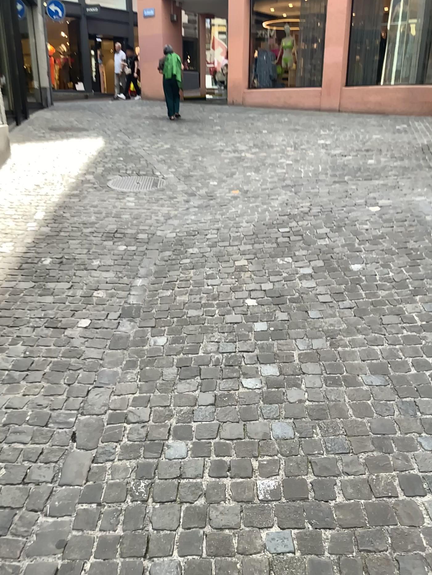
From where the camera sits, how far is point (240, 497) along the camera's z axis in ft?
5.81

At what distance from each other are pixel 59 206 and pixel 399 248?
3.27m

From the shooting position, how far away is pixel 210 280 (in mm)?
3416

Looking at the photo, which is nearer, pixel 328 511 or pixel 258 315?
pixel 328 511

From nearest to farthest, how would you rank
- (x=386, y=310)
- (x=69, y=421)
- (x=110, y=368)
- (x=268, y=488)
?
(x=268, y=488)
(x=69, y=421)
(x=110, y=368)
(x=386, y=310)

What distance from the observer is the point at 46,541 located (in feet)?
5.43

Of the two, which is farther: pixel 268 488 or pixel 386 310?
pixel 386 310

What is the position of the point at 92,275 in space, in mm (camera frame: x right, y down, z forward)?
(-890, -83, 3543)

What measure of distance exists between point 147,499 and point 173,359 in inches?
35.3

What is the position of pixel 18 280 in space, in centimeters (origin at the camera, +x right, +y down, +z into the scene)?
(-140, -5, 348)

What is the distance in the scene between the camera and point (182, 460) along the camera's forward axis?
1944mm

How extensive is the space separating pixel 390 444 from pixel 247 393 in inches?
25.7

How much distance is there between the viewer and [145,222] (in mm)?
4515

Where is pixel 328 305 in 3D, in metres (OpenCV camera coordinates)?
(0.68, 0.11, 2.97)

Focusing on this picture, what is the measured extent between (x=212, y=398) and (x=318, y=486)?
0.65 m

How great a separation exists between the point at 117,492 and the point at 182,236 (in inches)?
104

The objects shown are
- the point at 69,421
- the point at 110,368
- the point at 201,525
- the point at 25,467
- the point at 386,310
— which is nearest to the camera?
the point at 201,525

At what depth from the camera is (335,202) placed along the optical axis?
4.60 metres

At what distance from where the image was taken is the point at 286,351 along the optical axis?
8.42 feet

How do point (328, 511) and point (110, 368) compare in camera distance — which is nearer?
point (328, 511)

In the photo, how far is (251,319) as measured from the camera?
9.50ft

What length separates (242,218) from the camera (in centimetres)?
446

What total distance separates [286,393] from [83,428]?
0.92 metres
